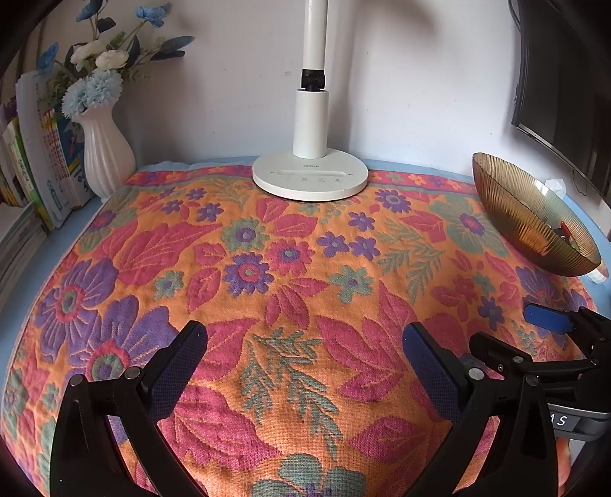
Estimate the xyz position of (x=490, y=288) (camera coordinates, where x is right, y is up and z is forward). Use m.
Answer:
(0.181, -0.032, 0.172)

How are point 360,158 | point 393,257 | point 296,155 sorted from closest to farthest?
point 393,257 → point 296,155 → point 360,158

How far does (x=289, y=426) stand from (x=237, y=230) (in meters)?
0.17

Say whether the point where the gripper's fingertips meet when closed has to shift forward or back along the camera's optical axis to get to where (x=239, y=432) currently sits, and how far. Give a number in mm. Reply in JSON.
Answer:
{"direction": "back", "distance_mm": 35}

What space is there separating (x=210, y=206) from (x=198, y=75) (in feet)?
0.88

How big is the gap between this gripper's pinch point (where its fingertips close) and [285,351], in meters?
0.03

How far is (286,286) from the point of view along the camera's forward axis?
0.566 ft

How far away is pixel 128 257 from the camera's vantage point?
0.595ft

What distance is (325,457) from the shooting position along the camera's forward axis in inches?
3.47

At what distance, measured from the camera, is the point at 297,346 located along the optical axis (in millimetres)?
139

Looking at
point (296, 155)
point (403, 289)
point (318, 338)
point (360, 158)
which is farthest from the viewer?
point (360, 158)

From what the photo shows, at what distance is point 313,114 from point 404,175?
16.6cm

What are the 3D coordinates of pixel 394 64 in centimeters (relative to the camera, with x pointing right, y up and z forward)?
(15.4, 32.3, 27.5)

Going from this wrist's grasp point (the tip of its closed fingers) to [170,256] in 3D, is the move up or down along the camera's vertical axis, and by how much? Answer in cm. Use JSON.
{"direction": "up", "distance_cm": 3.4}

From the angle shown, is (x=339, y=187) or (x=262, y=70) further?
(x=262, y=70)

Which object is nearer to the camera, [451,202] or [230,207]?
[230,207]

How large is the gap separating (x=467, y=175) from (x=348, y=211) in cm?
37.4

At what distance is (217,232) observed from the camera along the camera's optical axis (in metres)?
0.21

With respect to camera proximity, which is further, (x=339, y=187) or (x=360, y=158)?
(x=360, y=158)

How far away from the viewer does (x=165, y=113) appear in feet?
1.06

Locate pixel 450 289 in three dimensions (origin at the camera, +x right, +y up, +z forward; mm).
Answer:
(127, -29, 173)

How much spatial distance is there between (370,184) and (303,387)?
265 mm

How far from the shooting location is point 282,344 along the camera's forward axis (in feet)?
0.46

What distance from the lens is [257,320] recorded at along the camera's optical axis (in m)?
0.15

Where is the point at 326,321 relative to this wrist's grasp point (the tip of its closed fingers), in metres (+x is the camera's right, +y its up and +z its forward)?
(0.016, -0.009, 0.022)

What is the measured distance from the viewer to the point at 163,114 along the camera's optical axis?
324 mm

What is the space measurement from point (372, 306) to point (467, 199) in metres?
0.28
